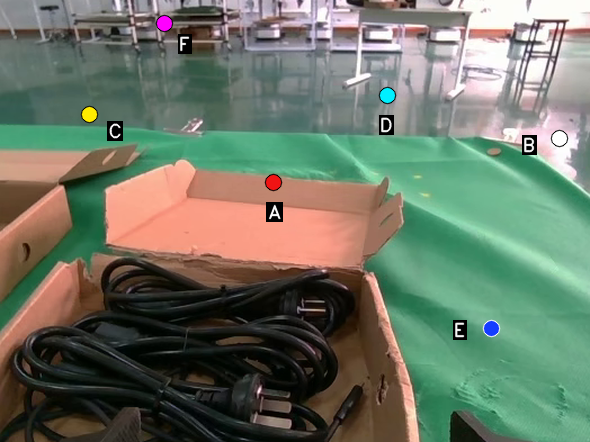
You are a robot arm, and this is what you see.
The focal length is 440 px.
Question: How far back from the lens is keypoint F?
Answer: 4.52 meters

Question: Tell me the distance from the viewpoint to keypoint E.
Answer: 0.34 meters

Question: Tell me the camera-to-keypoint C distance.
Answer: 2.98 meters

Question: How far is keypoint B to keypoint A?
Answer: 2.48 meters

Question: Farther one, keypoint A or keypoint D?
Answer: keypoint D

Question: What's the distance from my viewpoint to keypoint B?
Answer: 2.47 meters

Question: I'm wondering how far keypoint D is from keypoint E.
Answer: 3.04 meters

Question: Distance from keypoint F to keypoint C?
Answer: 2.01 meters

